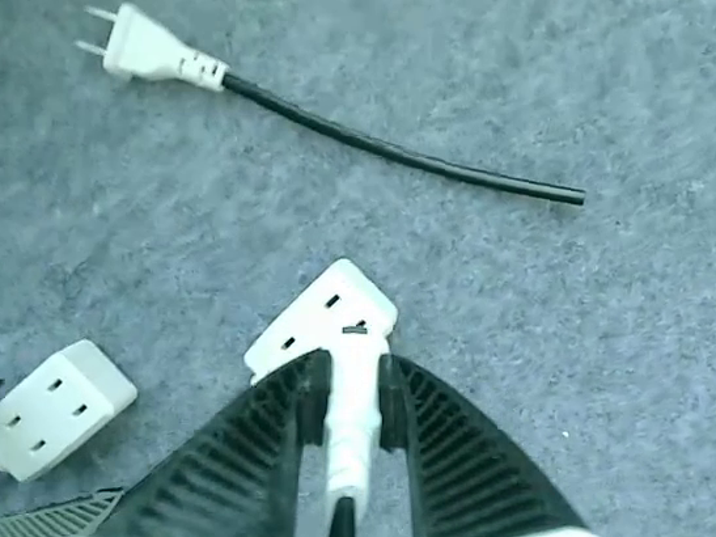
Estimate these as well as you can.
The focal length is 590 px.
Along the viewing direction, how far away is the loose plug at pixel <148, 46>?
A) 20.4cm
B) 41.9cm
A)
Determine whether the spot at <498, 64> is positioned at a distance of less than 10cm from the camera.
A) No
B) Yes
A)
Distance of the spot at <556, 195> from camera < 10cm?
A) No
B) Yes
A)
Determine whether the spot at <1, 266> is located at a distance greater than 43cm from the camera.
A) Yes
B) No
B)
Say the depth of the spot at <715, 45>.
A) 35.8cm
B) 120.6cm
C) 65.7cm
D) 19.5cm
D)
